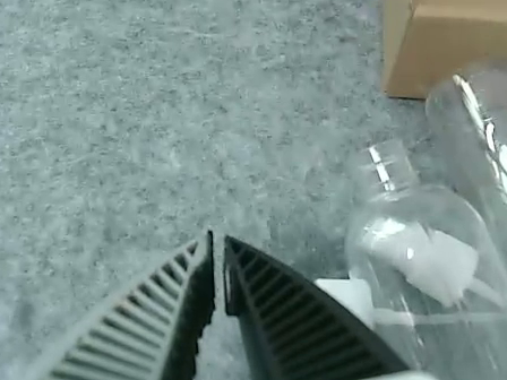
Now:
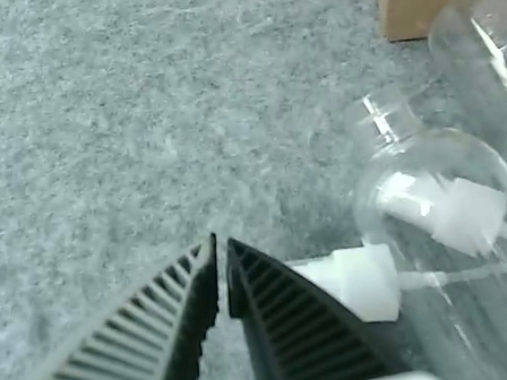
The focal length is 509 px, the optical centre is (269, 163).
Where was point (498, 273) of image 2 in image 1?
[466, 320]
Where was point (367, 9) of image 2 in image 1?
[372, 63]
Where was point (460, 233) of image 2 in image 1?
[432, 281]
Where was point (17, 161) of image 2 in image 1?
[22, 150]
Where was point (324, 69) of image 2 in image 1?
[326, 111]
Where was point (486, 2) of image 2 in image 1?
[480, 78]
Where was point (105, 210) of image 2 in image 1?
[103, 211]
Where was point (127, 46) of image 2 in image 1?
[144, 59]
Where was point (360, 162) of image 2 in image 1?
[348, 202]
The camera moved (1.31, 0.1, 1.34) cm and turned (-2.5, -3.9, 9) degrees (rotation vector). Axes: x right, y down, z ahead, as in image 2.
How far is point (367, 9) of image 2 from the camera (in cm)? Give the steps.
In image 1: (372, 63)
Lens distortion: small
Without the rotation = (372, 63) rotated by (2.5, 3.9, -9) degrees = (391, 20)
Disparity in x = 391 - 367 = 24 px
Pixels from centre = 391 - 269 = 122 px
Depth = (focal length · move right - pixels from centre · move ahead) / disparity = (509 · 1.31 - 122 · 1.34) / 24 = (666.79 - 163.48) / 24 = 503.31 / 24 = 21.0 cm
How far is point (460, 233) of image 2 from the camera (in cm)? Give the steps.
In image 1: (432, 281)
Lens distortion: small
Without the rotation = (432, 281) rotated by (2.5, 3.9, -9) degrees = (485, 231)
Disparity in x = 485 - 460 = 25 px
Pixels from centre = 485 - 269 = 216 px
Depth = (focal length · move right - pixels from centre · move ahead) / disparity = (509 · 1.31 - 216 · 1.34) / 25 = (666.79 - 289.44) / 25 = 377.35 / 25 = 15.1 cm
